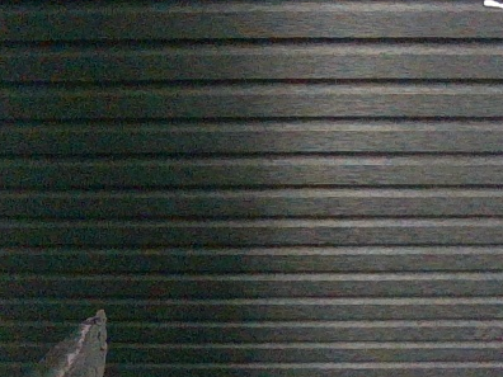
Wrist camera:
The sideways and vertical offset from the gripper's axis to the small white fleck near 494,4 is 112 mm to the right and 31 mm up.
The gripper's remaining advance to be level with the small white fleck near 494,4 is 218 mm.
